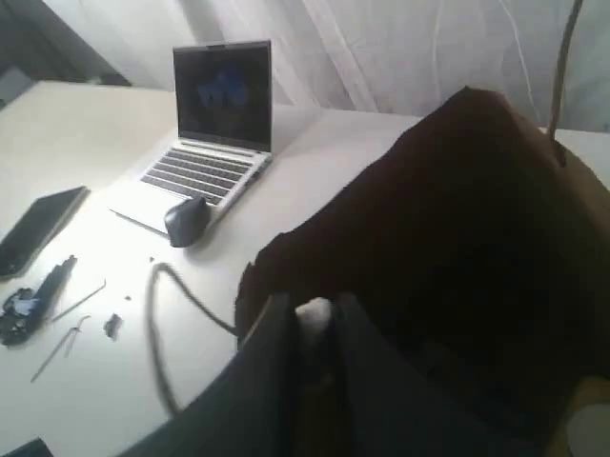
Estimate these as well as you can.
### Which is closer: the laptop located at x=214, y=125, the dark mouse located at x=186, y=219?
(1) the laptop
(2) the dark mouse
(2)

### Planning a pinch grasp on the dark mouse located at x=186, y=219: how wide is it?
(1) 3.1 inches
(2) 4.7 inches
(1)

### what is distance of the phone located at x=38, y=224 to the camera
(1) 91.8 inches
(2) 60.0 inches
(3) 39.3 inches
(3)

